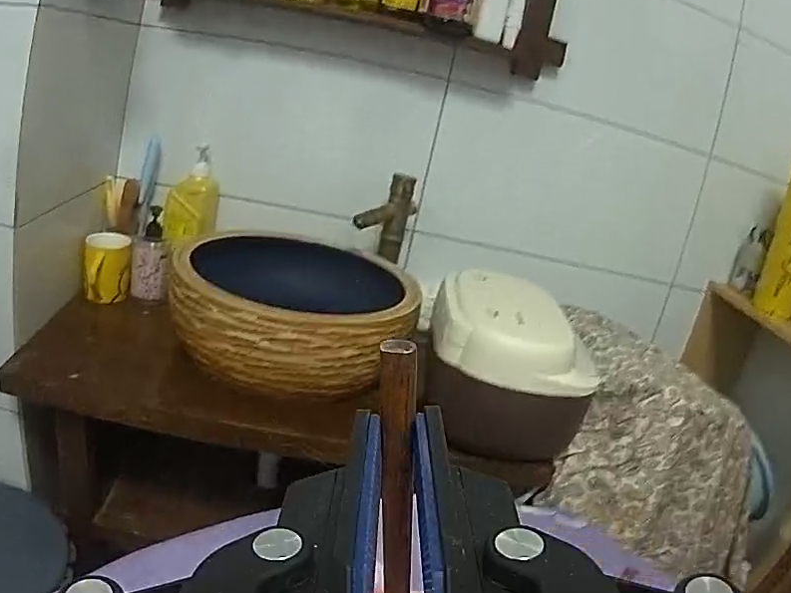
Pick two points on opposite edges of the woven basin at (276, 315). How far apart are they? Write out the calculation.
Physical span ≈ 33.1 cm
Edge pixels: (169, 296), (406, 336)
Apparent span = √((406 - 169)² + (336 - 296)²) = 240 px
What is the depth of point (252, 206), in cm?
113.3
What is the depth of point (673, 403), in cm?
81.7
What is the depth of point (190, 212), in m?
1.044
